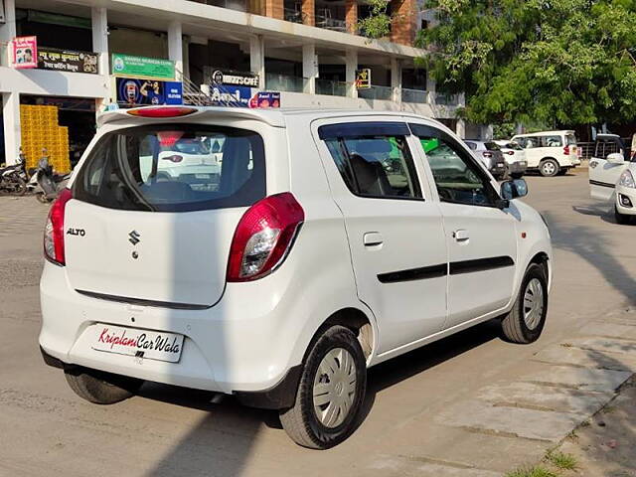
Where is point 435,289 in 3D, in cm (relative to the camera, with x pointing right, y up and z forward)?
(74, -32, 486)

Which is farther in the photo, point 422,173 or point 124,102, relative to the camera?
point 124,102

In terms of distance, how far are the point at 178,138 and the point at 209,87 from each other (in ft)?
96.2

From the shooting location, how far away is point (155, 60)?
3061 cm

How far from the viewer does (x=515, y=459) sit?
3900mm

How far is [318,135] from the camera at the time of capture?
4.24m

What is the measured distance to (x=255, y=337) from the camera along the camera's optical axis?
3707 mm

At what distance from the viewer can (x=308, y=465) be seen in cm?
391

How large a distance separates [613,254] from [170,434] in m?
8.41

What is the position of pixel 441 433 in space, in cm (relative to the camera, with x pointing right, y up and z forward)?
(69, -108, 429)

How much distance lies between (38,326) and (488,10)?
32.8 m

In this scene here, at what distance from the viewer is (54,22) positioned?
29.7m

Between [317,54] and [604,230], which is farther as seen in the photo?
[317,54]

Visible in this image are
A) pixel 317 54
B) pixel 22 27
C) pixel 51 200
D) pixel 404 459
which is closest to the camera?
pixel 404 459

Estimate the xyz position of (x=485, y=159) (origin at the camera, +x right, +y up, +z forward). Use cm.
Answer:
(625, 295, 2886)

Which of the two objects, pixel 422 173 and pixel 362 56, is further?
pixel 362 56

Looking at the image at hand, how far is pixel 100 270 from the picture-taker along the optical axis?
413 cm

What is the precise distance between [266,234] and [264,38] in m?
34.2

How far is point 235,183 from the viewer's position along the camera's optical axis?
12.9 ft

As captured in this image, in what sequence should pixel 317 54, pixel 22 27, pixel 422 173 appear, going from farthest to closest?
1. pixel 317 54
2. pixel 22 27
3. pixel 422 173

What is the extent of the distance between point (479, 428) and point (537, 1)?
33.5 meters

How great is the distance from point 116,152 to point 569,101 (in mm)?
33275

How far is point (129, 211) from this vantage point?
13.4 ft
